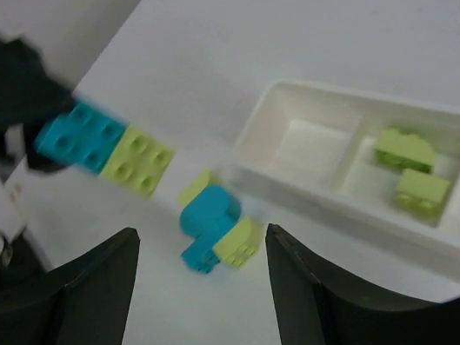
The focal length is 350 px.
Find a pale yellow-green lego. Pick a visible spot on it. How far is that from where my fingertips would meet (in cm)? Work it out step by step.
Where the fingertips would meet: at (201, 233), depth ≈ 14.9 cm
Pale yellow-green lego: at (139, 160), depth ≈ 18.1 cm
Ahead = object depth − fingertip depth = 18.1 − 14.9 = 3.2 cm
Right of the fingertips ≈ -3.4 cm
Down from the fingertips ≈ -3.4 cm
Distance = √(ahead² + right² + down²) = √(3.2² + (-3.4)² + (-3.4)²) = 5.8 cm
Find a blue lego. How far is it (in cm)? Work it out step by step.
Location: (83, 136)
Edges: (50, 122), (111, 153)
Size in pixels = √((111 − 50)² + (153 − 122)²) = 68 px
True size ≈ 3.1 cm
Depth = focal length × true size ÷ size in pixels = 350 × 3.1 ÷ 68 = 16.0 cm
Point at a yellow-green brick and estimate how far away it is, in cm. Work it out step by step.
Location: (422, 191)
Edges: (415, 211), (427, 174)
Size in pixels = √((427 − 415)² + (211 − 174)²) = 39 px
True size ≈ 3.0 cm
Depth = focal length × true size ÷ size in pixels = 350 × 3.0 ÷ 39 = 26.9 cm
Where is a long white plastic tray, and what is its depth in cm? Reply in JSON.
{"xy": [310, 135], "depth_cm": 35.5}
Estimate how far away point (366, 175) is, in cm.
31.2
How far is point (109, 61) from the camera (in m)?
0.600
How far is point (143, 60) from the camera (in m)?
0.553
